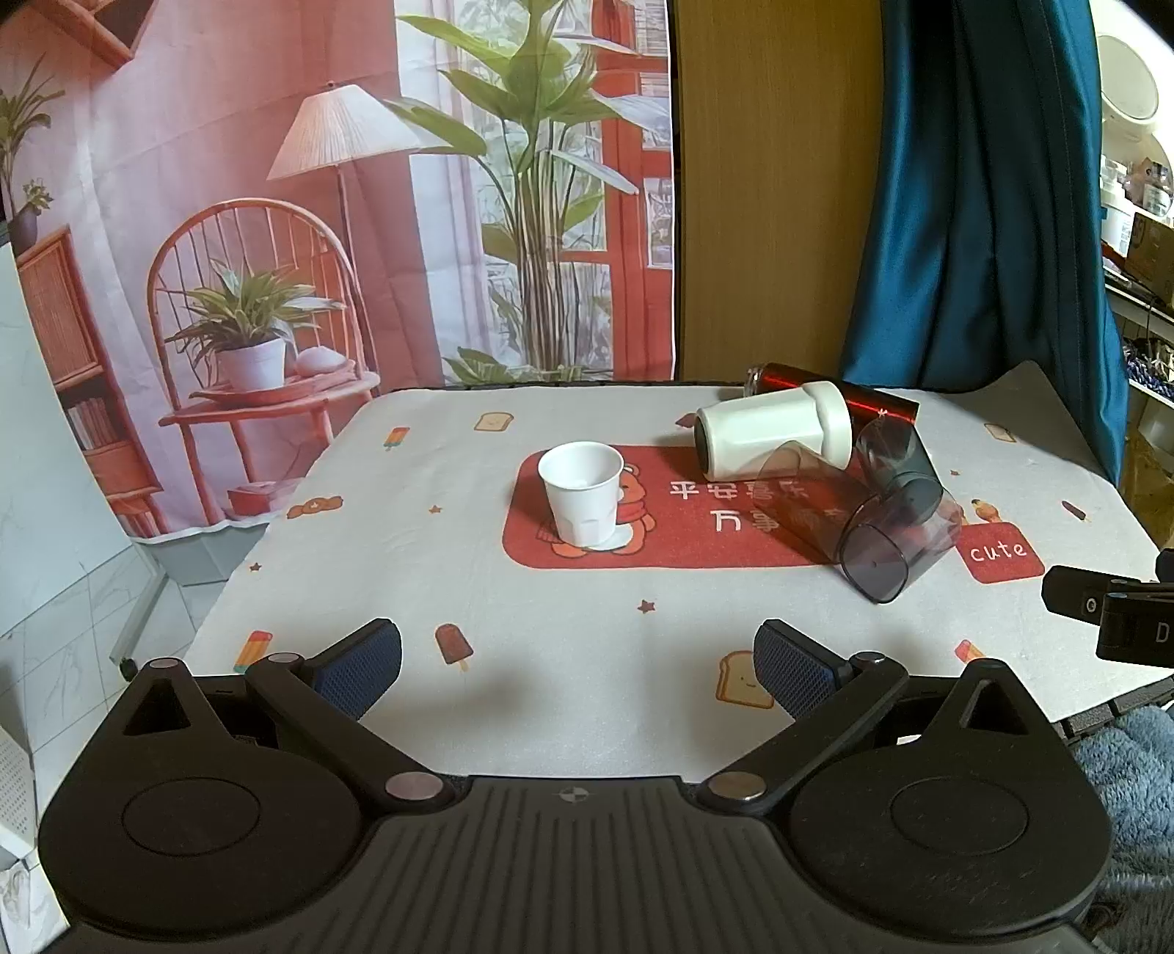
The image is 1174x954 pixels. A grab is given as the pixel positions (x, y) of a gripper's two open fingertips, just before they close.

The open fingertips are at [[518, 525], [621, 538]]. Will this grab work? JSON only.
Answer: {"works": false, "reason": "slips"}

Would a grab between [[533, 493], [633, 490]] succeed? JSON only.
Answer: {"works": true}

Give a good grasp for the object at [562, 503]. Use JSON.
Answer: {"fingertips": [[530, 499], [636, 492]]}

